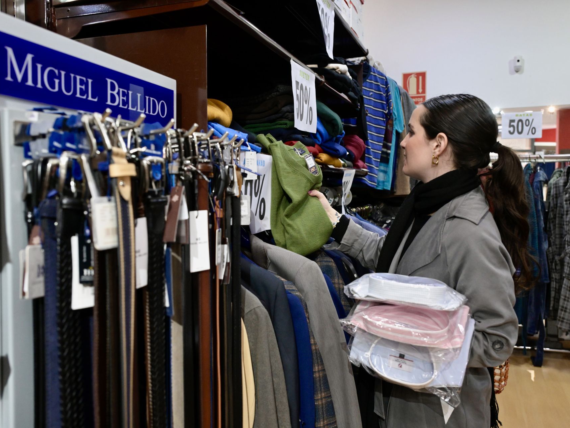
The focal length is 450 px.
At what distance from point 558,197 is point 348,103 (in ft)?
8.66

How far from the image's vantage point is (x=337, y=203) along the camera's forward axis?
2339mm

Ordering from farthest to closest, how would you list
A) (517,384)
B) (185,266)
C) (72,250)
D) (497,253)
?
(517,384) > (497,253) > (185,266) > (72,250)

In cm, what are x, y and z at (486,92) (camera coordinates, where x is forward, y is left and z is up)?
(464, -212, 128)

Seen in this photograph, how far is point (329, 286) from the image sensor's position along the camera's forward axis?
61.1 inches

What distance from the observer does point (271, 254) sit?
4.75ft

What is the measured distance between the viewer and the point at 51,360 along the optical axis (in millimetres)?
648

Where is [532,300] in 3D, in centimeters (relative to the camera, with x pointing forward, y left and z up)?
(396, -223, -77)

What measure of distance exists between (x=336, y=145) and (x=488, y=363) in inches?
49.0

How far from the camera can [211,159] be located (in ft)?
2.93

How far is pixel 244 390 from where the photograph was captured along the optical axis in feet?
3.57

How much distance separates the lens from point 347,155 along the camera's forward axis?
8.31 feet

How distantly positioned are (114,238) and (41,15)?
0.96 meters

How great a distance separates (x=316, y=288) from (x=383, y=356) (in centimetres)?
27

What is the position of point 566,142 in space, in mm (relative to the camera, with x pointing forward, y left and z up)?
(4544, -2919, 735)

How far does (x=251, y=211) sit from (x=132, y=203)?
80 centimetres

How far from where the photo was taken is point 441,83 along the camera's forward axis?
479 cm

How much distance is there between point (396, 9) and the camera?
493cm

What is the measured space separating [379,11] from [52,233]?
511cm

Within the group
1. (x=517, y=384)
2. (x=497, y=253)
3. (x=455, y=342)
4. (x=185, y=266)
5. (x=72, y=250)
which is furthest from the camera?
(x=517, y=384)

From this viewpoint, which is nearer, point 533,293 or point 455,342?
point 455,342

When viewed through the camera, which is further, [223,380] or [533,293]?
[533,293]

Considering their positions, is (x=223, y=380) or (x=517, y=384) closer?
(x=223, y=380)
